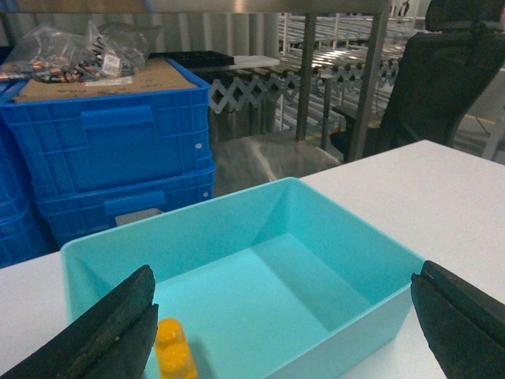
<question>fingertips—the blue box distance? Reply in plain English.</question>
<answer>Distance from the claw tips to the blue box is estimated at 32.6cm.</answer>
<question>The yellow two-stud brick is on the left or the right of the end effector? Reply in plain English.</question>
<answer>In the photo, the yellow two-stud brick is found to the left of the gripper.</answer>
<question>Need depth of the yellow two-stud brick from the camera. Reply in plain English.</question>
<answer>The distance from the camera to the yellow two-stud brick comes out to 27.5cm.</answer>
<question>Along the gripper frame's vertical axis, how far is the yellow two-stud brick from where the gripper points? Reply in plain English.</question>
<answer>In the tool frame, the yellow two-stud brick's up/down displacement from the approach line is 18.7cm down.</answer>
